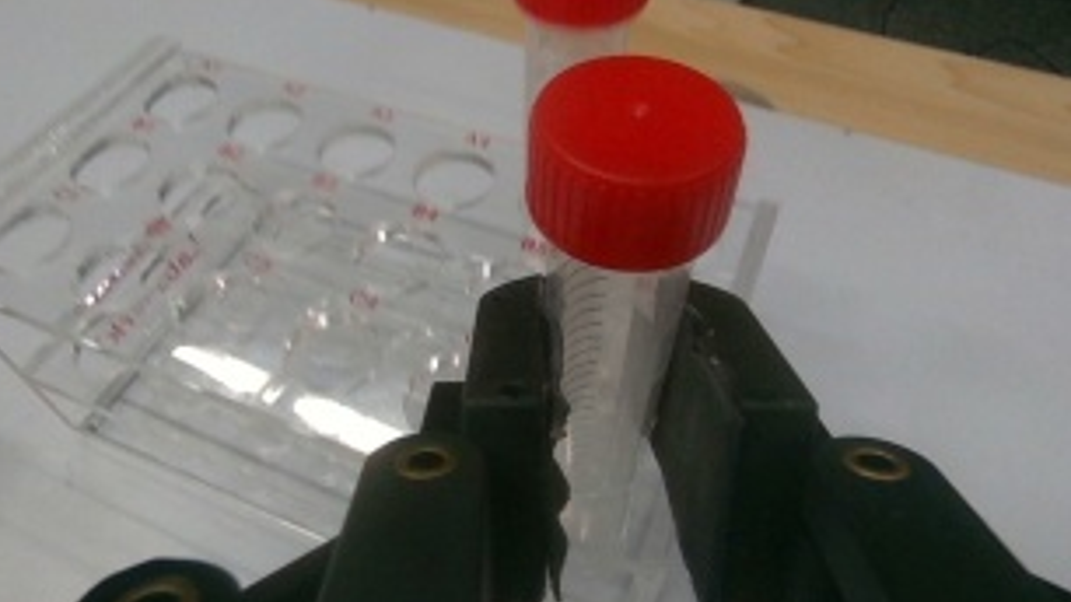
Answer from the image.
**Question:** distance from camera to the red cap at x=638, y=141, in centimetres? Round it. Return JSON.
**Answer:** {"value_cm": 6}

